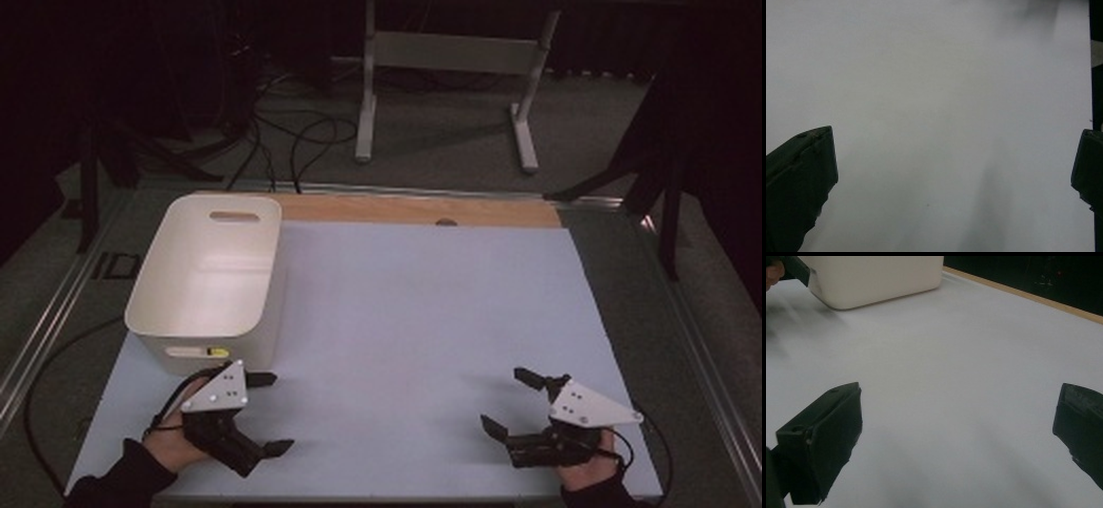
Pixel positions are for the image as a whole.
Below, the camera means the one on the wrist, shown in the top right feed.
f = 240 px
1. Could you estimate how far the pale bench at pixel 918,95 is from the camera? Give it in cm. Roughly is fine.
21 cm from the camera.
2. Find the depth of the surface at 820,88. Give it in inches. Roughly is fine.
I'd estimate 8 in.
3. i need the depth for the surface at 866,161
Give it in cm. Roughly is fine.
That's 17 cm.
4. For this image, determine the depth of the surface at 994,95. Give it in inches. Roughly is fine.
9 in, roughly.
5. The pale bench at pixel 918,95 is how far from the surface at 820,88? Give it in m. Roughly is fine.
About 0.08 m, straight-line.
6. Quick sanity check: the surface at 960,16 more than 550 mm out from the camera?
no
